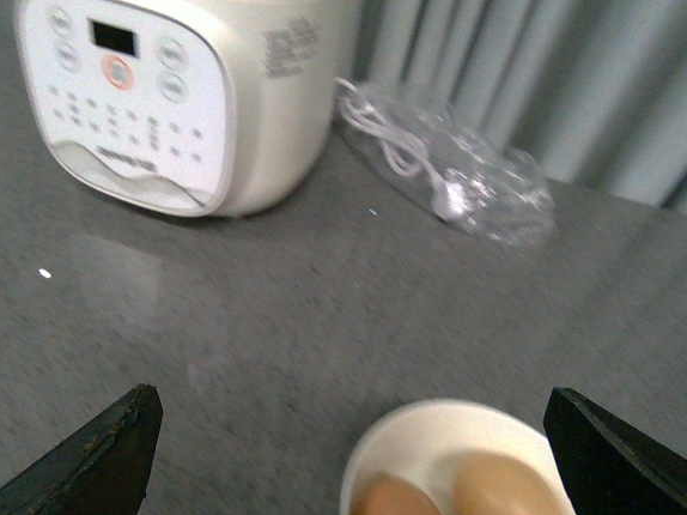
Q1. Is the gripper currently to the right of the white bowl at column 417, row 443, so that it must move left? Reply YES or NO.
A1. NO

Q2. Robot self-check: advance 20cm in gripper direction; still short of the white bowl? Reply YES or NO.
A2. NO

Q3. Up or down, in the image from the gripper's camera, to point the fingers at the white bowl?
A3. Down

